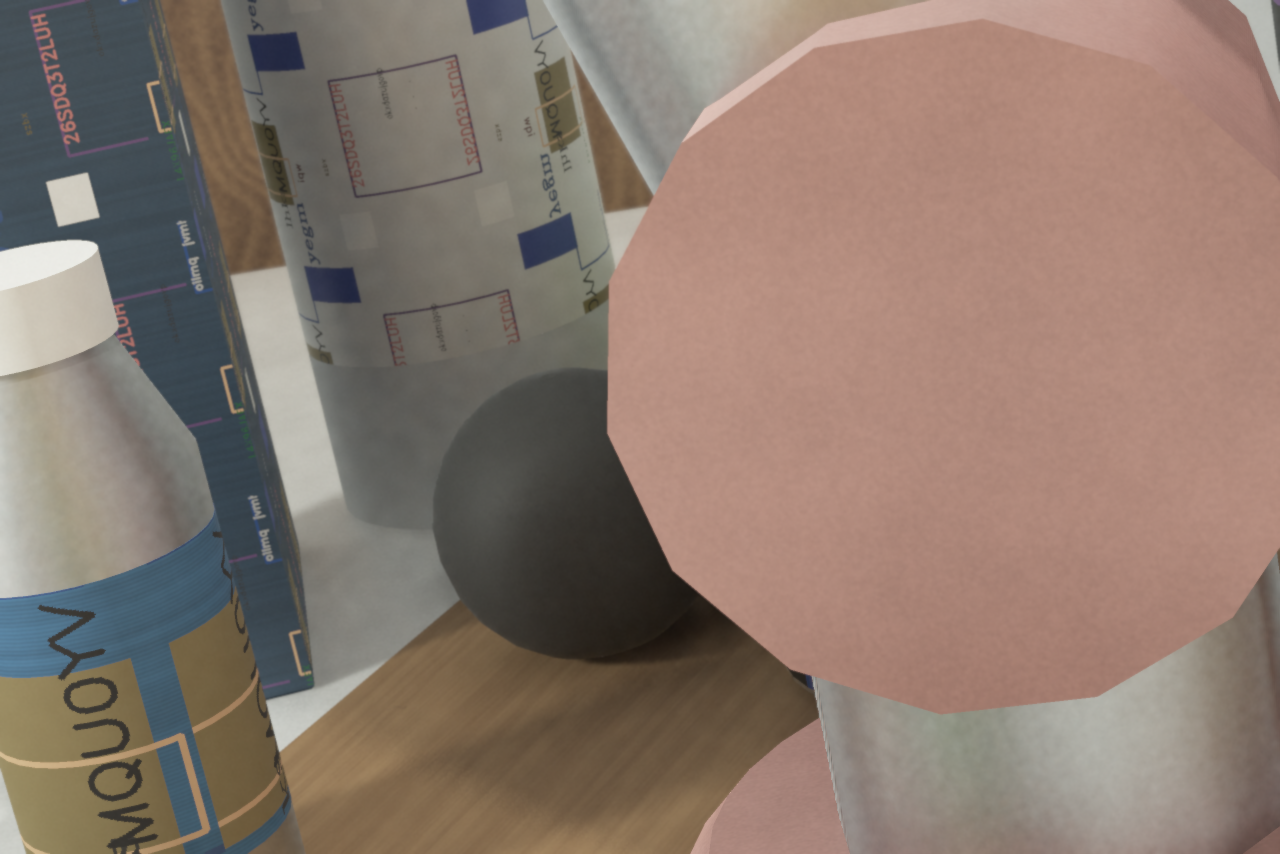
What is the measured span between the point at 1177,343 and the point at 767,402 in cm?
4.5

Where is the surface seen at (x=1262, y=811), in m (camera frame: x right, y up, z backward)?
(0.078, -0.048, -0.329)

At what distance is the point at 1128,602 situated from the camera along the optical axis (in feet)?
0.964

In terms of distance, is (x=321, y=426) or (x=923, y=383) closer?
(x=923, y=383)

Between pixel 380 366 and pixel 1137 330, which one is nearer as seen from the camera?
pixel 1137 330

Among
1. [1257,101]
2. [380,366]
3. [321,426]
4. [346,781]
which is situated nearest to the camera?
[1257,101]

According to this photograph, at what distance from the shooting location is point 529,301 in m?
0.596

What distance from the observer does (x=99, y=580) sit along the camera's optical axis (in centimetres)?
40.8

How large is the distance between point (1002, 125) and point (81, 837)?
0.215 m

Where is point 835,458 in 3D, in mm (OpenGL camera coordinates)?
(22, -4, -294)

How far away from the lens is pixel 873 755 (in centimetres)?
32.9

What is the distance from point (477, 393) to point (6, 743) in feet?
0.640

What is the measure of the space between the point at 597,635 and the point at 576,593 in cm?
1.2

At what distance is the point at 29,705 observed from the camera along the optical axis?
1.363 feet

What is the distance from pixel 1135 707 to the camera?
31.5 centimetres

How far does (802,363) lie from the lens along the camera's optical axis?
0.291 meters

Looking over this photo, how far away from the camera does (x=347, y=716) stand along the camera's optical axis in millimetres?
515
